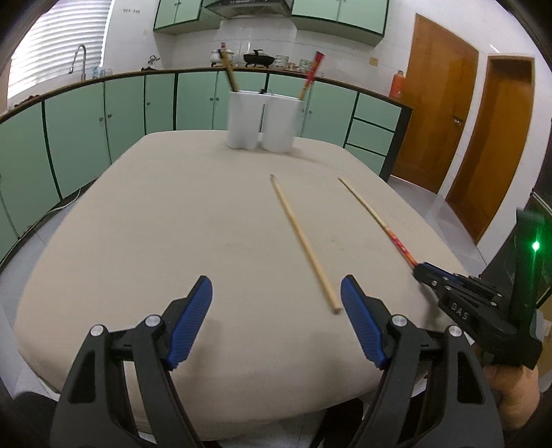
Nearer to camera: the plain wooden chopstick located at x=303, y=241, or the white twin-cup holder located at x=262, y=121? plain wooden chopstick
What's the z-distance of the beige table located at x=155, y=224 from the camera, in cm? 20.2
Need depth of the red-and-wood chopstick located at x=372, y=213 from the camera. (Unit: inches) 11.6
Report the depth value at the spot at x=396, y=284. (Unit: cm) 18.8
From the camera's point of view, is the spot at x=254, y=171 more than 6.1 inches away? yes
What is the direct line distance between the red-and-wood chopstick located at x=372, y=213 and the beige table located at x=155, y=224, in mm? 289
